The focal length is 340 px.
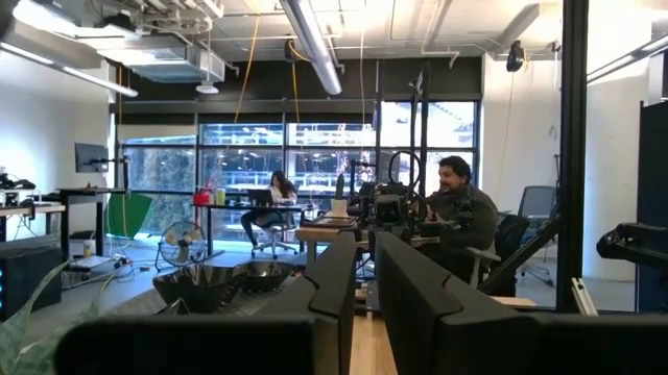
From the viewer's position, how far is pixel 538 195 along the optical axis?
3892mm

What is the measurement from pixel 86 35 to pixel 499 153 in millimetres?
4959

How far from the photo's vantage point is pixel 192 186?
479.9cm

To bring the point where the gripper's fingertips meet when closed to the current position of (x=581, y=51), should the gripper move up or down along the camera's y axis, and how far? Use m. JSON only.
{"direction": "up", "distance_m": 0.304}

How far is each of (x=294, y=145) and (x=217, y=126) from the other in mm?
1174

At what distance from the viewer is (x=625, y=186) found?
10.583 feet

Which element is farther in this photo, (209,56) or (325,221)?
(209,56)

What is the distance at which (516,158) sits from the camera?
3957mm

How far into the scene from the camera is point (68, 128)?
3.950 metres

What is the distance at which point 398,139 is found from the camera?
170.46 inches

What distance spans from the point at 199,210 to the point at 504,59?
432.1cm

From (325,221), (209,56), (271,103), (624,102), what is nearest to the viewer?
(325,221)

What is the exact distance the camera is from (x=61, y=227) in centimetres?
342.6

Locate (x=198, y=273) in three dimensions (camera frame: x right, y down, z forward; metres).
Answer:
(-0.192, 0.116, 0.471)

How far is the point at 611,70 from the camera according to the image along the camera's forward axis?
3.297 meters

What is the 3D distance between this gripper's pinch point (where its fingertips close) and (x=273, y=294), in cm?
40.2

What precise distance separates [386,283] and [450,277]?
0.022m

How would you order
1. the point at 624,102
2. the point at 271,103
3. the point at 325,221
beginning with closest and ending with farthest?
the point at 325,221
the point at 624,102
the point at 271,103

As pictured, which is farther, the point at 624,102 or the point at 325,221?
the point at 624,102

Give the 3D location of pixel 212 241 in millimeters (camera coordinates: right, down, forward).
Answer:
(-1675, 683, 4564)

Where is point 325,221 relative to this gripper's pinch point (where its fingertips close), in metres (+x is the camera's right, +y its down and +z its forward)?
(-0.087, 0.193, 2.234)

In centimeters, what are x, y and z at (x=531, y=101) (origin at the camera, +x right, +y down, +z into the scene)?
(228.4, -104.4, 391.5)

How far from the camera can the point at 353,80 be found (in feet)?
14.820

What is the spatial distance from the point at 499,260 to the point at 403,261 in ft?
7.922

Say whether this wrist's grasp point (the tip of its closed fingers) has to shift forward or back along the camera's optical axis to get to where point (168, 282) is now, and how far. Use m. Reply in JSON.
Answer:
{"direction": "forward", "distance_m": 0.304}

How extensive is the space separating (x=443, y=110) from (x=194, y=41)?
3184 millimetres

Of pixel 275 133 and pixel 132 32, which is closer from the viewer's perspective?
pixel 132 32
